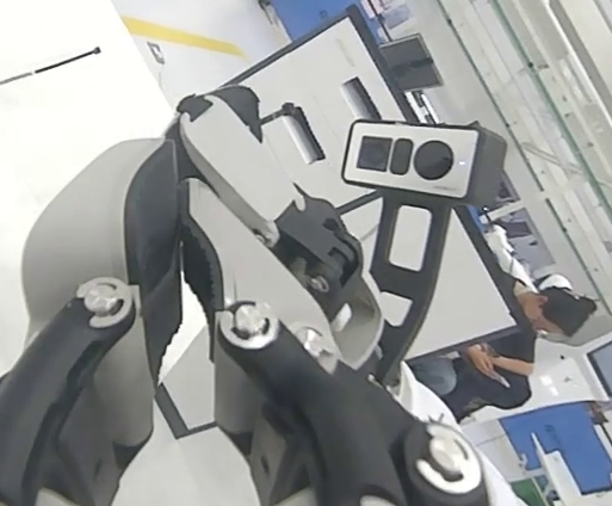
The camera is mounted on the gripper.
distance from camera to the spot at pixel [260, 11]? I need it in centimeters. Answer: 437.3 cm
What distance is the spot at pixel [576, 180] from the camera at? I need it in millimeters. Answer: 5164 mm
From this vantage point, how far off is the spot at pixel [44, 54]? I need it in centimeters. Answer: 37.4 cm
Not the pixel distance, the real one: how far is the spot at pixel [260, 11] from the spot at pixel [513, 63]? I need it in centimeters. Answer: 220.2 cm
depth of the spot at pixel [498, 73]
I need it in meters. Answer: 4.983 m
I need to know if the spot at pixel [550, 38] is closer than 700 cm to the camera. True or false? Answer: True
